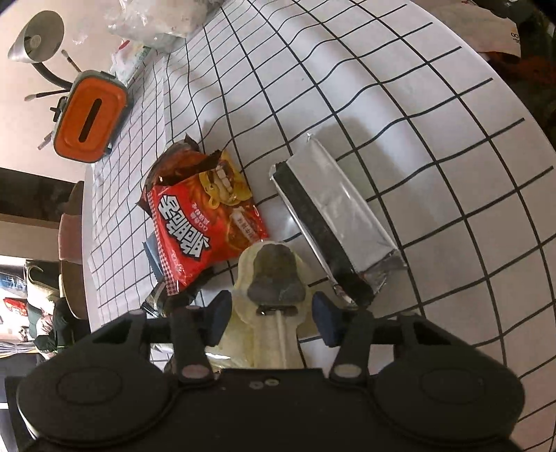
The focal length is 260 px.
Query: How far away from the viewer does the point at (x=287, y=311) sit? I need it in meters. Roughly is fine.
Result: Roughly 0.13 meters.
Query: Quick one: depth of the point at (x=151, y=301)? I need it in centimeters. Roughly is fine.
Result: 23 centimeters from the camera.
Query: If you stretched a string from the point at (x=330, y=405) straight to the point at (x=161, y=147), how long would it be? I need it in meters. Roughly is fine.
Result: approx 0.36 meters
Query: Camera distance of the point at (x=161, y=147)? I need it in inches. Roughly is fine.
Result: 13 inches from the camera.
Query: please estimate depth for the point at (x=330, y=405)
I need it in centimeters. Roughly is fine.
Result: Approximately 5 centimeters.
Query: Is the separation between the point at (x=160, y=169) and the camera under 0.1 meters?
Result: Nope.
